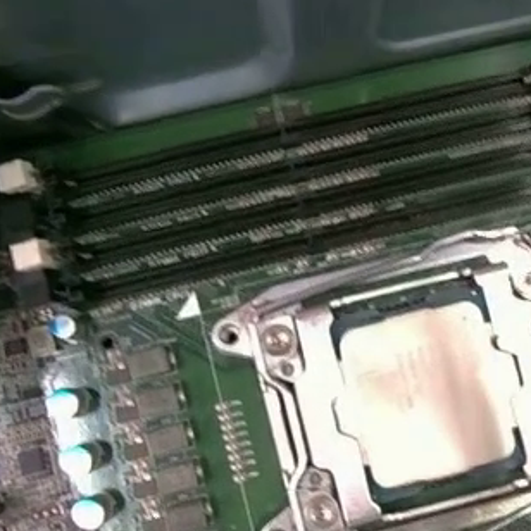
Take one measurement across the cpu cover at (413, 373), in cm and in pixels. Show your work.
True span ≈ 7.4 cm
Opposite edges: (382, 261), (456, 529)
Span in the image = √((456 - 382)² + (529 - 261)²) = 278 px
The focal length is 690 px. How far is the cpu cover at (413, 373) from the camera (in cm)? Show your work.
Depth = focal length · true span / span in the image = 690 · 7.4 / 278 = 18.4 cm
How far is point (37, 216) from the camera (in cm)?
16.8
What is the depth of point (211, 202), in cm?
18.6
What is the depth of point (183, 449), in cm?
17.8
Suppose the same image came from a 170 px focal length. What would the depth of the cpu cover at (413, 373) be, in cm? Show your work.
Depth = focal length · true span / span in the image = 170 · 7.4 / 278 = 4.5 cm
